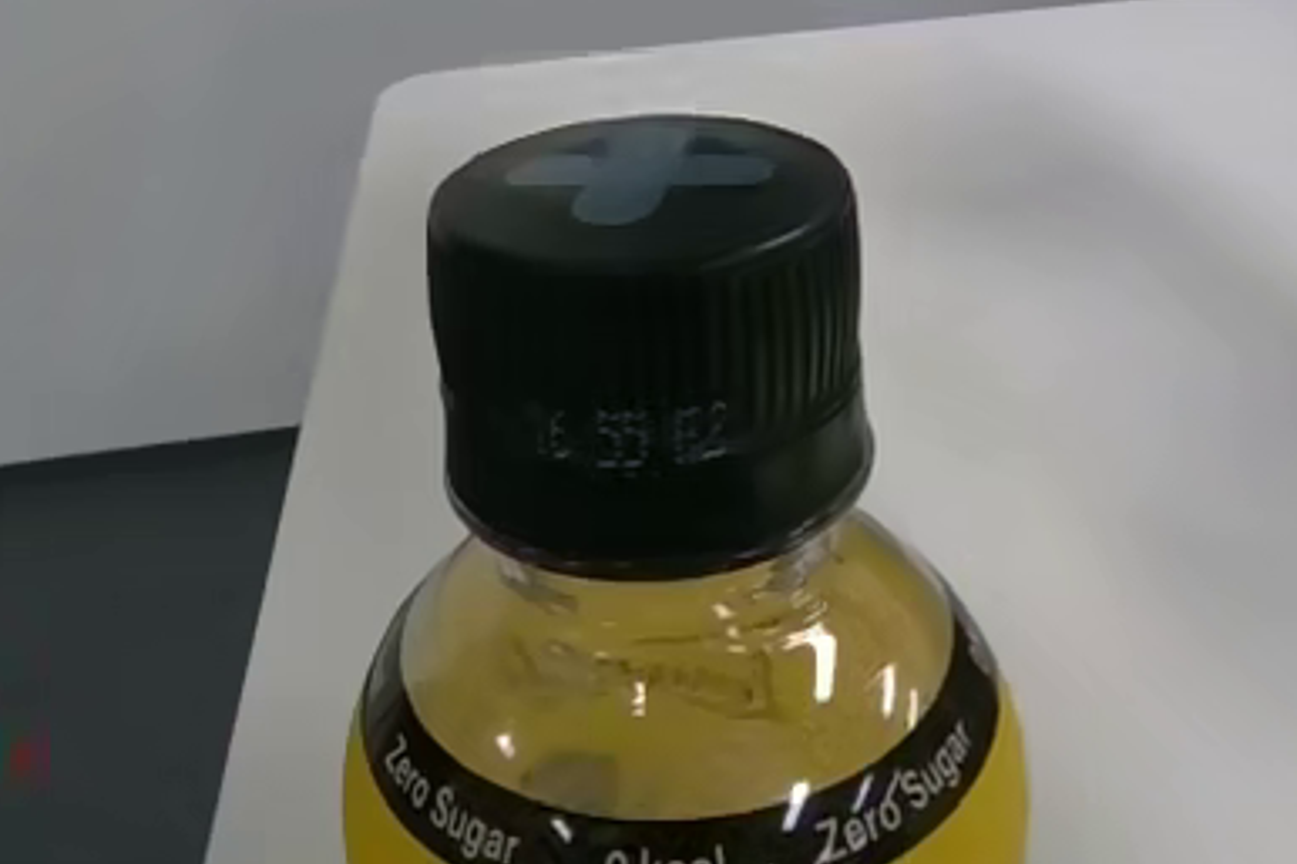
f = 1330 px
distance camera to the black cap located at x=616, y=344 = 8 cm
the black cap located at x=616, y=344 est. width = 3 cm
